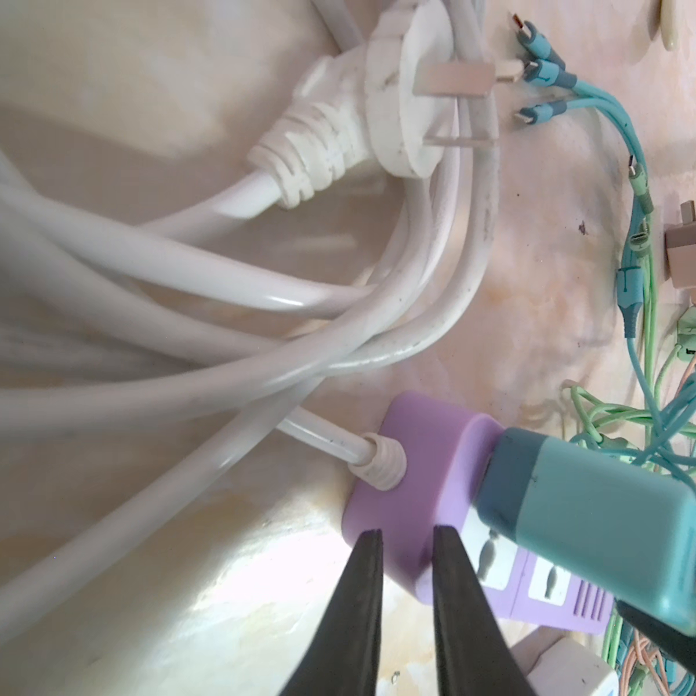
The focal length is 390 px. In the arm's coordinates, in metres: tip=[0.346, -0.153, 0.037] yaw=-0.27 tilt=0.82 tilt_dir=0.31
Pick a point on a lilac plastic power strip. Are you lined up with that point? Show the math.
Lilac plastic power strip: pixel (447, 436)
Spot straight below the gripper: (337, 511)
Error right in the image ≈ 0.017 m
Error up in the image ≈ 0.023 m
Image right, in the arm's axes = (cos(yaw), sin(yaw)) = (cos(-0.27), sin(-0.27)) = (0.964, -0.267)
Image up, in the arm's axes = (-sin(yaw), cos(yaw)) = (0.267, 0.964)
Move = error right * image right + error up * image up = 0.017 * (0.964, -0.267) + 0.023 * (0.267, 0.964) = (0.023, 0.018) m
Target = tip + move = (0.346, -0.153) + (0.023, 0.018) = (0.369, -0.135) m
Length of the move = sqrt(0.023^2 + 0.018^2) = 0.029 m
Lined up (within 0.02 m)? 0.029 >= 0.02, so no
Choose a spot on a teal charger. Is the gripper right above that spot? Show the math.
Teal charger: pixel (555, 494)
Spot straight below the gripper: (337, 511)
Error right in the image ≈ 0.030 m
Error up in the image ≈ 0.014 m
Image right, in the arm's axes = (cos(yaw), sin(yaw)) = (cos(-0.27), sin(-0.27)) = (0.964, -0.267)
Image up, in the arm's axes = (-sin(yaw), cos(yaw)) = (0.267, 0.964)
Move = error right * image right + error up * image up = 0.030 * (0.964, -0.267) + 0.014 * (0.267, 0.964) = (0.033, 0.005) m
Target = tip + move = (0.346, -0.153) + (0.033, 0.005) = (0.379, -0.148) m
Length of the move = sqrt(0.033^2 + 0.005^2) = 0.033 m
Lined up (within 0.02 m)? 0.033 >= 0.02, so no
